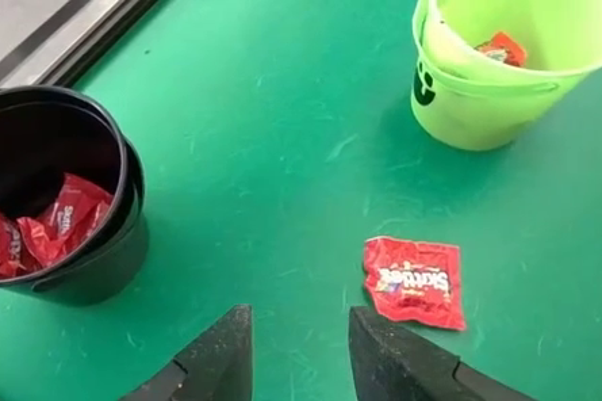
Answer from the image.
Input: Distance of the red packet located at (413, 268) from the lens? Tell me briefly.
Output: 35.7 centimeters or so.
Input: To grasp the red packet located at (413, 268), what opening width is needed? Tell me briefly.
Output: Roughly 7.7 centimeters.
